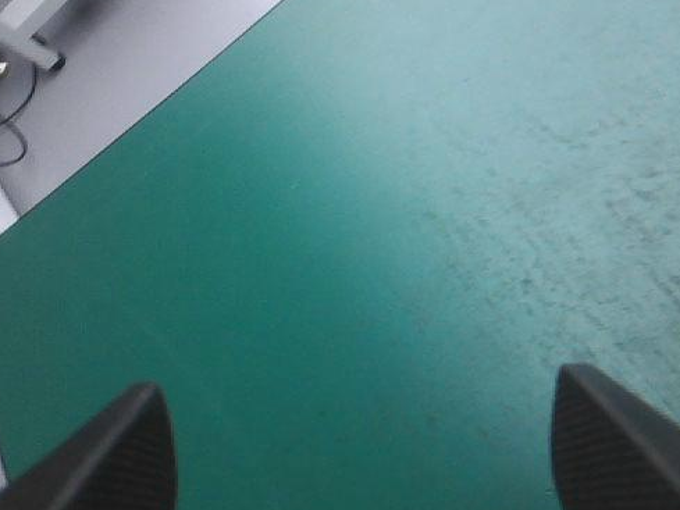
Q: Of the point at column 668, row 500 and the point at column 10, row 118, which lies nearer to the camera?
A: point at column 668, row 500
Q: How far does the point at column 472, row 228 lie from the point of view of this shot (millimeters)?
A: 469
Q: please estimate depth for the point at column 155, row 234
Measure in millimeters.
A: 579
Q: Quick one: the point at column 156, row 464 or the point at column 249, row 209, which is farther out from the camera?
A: point at column 249, row 209
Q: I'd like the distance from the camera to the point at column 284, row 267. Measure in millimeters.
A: 521
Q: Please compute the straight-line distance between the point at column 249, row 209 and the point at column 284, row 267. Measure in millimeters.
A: 62
